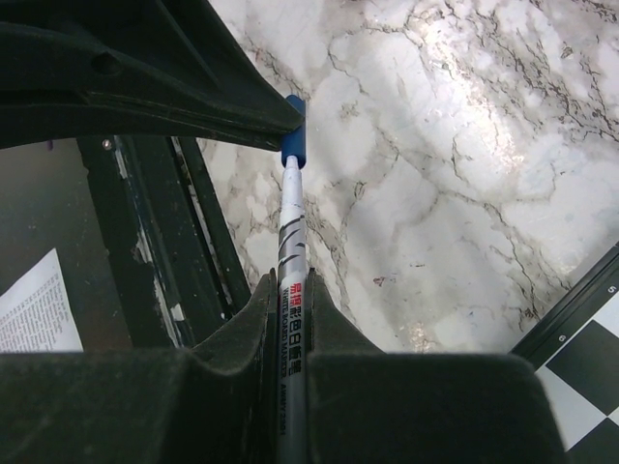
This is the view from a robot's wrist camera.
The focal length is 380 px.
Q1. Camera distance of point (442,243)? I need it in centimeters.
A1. I'd say 25.4 centimeters.

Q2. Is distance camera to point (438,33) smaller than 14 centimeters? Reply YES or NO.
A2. NO

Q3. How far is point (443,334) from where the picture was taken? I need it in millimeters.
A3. Somewhere near 252 millimeters.

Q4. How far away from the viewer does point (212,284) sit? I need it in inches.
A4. The camera is 13.6 inches from point (212,284).

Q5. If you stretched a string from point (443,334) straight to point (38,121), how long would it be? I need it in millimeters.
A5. Close to 244 millimeters.

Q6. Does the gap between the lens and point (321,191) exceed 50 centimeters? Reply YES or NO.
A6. NO

